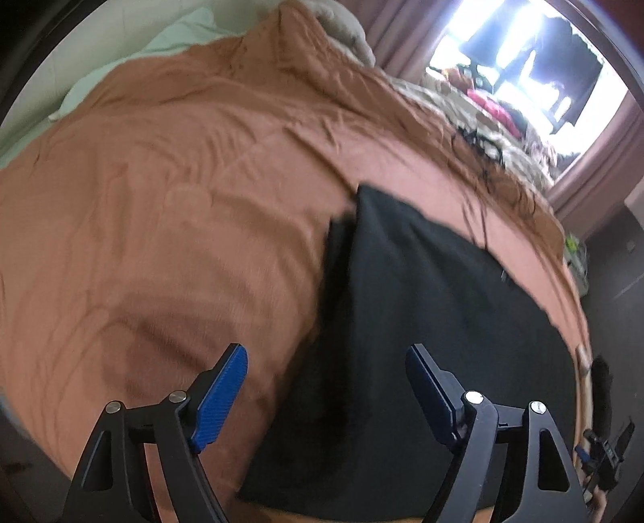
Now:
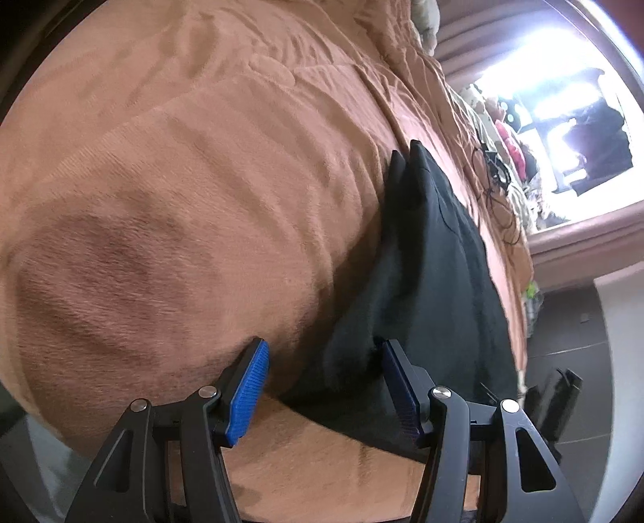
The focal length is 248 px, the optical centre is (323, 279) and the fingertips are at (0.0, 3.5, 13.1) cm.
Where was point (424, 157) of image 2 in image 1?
[369, 208]
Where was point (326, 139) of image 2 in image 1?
[246, 258]
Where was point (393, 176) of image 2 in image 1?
[331, 251]
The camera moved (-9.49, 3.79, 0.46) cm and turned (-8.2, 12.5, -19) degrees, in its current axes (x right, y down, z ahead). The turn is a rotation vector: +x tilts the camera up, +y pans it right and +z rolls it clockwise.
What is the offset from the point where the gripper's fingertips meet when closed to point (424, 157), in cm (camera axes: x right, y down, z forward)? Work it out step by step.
Match in image 1: (369, 208)
Lens distortion: too large to triangulate
Depth by eye ≈ 21.7 cm
Right of the camera ≈ 10.3 cm
Down from the camera ≈ -12.5 cm
From the fingertips = (right, down, depth) − fingertips = (10.3, -12.5, 21.7) − (0.0, 3.5, 13.1) = (10.3, -16.0, 8.6) cm
Between the fingers? no
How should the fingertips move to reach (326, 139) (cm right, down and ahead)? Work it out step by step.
Match in image 1: (246, 258)
Lens distortion: large, but it mostly cancels out here
Without the rotation = (246, 258) rotated by (8.2, -12.5, 19) degrees = (198, 181)
Shift in x = 198 − 326 = -128 px
Pixels from centre = 198 − 323 = -125 px
Depth = (focal length × move right − pixels from centre × move ahead) ÷ shift = (248 × (-9.49) − (-125) × 0.46) ÷ (-128) = (-2353.52 − (-57.5)) ÷ (-128) = -2296.02 ÷ (-128) = 17.9 cm
Right of the camera ≈ 0.2 cm
Down from the camera ≈ -11.4 cm
From the fingertips = (right, down, depth) − fingertips = (0.2, -11.4, 17.9) − (0.0, 3.5, 13.1) = (0.2, -14.9, 4.8) cm
Between the fingers? no
